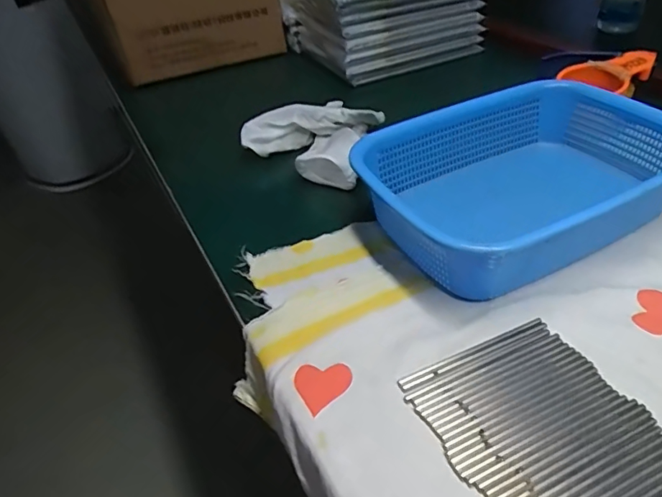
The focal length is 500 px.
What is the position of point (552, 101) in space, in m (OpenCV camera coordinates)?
(0.239, -0.159, 0.520)

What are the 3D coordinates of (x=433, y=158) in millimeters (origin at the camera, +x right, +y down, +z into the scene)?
(105, -92, 504)

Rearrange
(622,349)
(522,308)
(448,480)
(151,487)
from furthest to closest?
(151,487) → (522,308) → (622,349) → (448,480)

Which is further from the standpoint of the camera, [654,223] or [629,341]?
[654,223]

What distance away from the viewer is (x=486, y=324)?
36.7 cm

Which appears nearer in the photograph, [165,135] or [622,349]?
[622,349]

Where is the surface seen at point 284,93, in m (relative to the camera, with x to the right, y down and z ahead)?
(-0.074, -0.256, 0.835)

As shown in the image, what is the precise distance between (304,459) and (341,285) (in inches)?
5.60

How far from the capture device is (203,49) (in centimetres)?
78.7

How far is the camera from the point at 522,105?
1.701 ft

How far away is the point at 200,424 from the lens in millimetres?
927

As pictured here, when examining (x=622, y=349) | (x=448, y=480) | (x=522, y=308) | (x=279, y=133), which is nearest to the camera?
(x=448, y=480)

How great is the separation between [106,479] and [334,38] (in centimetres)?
82.7

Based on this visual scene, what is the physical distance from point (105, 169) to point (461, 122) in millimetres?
1787

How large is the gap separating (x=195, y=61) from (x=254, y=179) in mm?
296

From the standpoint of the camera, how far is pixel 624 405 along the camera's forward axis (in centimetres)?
30.2

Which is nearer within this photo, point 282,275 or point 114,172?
point 282,275

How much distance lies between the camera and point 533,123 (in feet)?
1.747

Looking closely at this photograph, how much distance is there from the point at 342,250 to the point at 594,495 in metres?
0.268

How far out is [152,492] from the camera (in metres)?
0.923

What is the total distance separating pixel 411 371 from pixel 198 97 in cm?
66.0

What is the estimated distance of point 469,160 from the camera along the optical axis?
20.48 inches

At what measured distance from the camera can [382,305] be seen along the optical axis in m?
0.396
